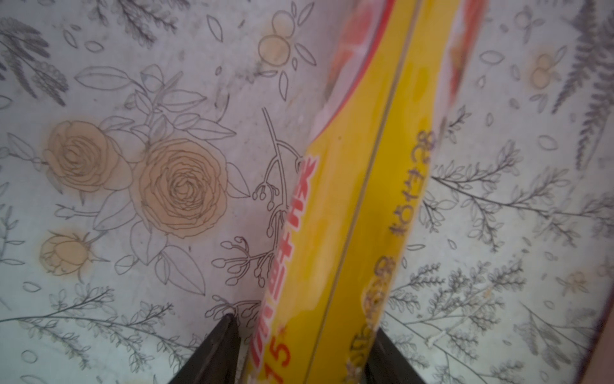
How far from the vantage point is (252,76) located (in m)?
0.09

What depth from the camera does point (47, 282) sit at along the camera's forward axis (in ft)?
0.30

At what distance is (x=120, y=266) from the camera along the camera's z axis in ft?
0.30

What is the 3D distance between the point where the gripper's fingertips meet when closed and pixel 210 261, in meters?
0.05

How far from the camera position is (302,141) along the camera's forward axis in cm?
9.1

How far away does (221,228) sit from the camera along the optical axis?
93 millimetres

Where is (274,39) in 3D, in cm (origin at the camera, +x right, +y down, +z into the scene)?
(-1.0, -5.9, 8.6)

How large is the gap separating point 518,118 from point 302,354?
0.12 metres

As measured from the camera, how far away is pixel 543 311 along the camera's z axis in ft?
0.34

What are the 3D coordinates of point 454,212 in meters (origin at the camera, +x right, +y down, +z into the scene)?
(0.070, 0.006, 0.097)

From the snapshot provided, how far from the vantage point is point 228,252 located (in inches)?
3.70

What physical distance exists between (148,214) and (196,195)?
21 millimetres

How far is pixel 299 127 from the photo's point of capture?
9.0cm

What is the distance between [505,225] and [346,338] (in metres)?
0.09

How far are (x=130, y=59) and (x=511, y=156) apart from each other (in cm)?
16.5

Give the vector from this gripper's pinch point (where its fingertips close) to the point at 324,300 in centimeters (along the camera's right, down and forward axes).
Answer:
(0.7, -2.3, -3.4)

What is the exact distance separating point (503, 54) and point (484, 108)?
0.069ft

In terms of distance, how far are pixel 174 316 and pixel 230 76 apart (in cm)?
10.0

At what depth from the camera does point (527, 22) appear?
0.09 m

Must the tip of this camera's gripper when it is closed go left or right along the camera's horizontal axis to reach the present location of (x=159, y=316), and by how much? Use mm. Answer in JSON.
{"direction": "left", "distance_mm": 63}

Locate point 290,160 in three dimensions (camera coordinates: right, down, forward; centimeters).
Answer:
(-0.4, -1.5, 9.1)

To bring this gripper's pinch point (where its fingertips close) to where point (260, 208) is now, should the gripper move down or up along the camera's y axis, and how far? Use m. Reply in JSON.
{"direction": "up", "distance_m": 0.046}
